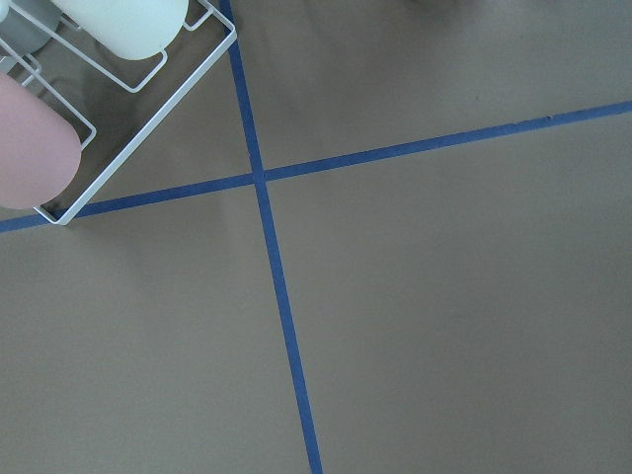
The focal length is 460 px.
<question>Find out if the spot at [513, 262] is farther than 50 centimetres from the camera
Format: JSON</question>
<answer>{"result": false}</answer>
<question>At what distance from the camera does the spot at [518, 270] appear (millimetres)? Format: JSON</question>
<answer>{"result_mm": 403}</answer>
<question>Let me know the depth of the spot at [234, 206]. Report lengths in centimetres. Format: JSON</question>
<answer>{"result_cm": 39.6}</answer>
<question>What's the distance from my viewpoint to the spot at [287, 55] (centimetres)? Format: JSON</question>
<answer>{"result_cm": 40.5}</answer>
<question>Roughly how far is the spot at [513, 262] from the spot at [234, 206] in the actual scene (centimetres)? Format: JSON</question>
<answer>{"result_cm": 24.8}</answer>
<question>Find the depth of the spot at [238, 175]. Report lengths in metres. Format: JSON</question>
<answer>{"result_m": 0.398}</answer>
